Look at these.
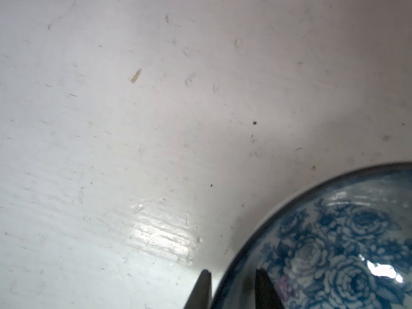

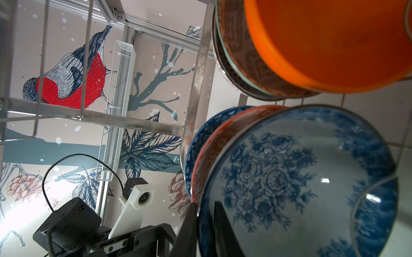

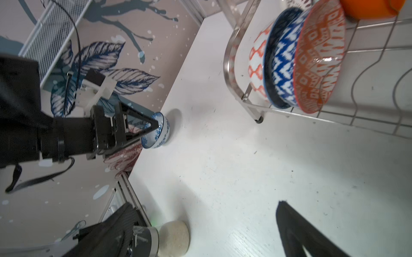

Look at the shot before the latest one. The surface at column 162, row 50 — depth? 0.612 m
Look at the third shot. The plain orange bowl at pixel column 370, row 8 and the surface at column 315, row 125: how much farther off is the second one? 0.068 m
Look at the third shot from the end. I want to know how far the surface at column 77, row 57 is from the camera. 0.120 m
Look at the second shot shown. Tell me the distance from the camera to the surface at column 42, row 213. 0.553 m
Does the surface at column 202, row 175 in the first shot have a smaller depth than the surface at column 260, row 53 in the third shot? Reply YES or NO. YES
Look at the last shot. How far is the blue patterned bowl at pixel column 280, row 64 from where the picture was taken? 0.157 m
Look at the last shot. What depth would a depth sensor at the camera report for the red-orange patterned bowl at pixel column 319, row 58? 0.209 m
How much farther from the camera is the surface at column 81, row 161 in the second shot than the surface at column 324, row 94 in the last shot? 0.370 m
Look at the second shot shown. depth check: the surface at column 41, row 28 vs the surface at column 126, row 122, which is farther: the surface at column 41, row 28
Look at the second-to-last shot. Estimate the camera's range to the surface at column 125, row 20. 0.538 m
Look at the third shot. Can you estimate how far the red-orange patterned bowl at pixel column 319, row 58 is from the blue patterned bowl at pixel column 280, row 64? 0.102 m
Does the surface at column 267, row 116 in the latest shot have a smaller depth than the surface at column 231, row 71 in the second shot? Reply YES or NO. NO
